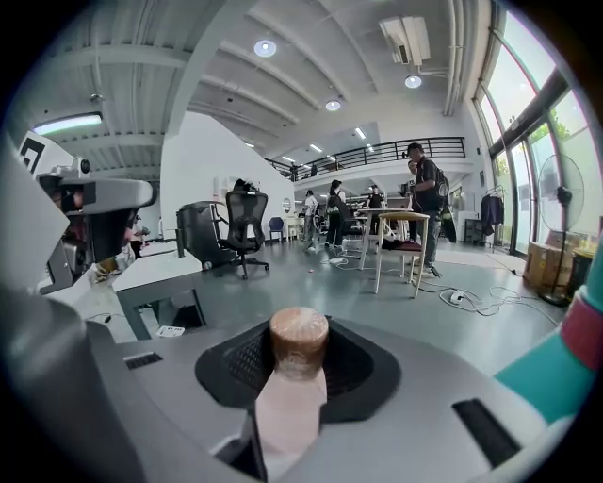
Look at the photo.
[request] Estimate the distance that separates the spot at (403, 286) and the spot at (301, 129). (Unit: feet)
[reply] 27.7
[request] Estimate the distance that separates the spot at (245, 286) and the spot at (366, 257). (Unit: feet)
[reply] 6.4
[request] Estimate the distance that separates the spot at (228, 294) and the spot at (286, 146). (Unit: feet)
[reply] 28.0
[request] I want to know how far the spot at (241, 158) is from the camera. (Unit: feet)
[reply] 11.1
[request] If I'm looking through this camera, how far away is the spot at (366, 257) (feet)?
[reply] 7.6
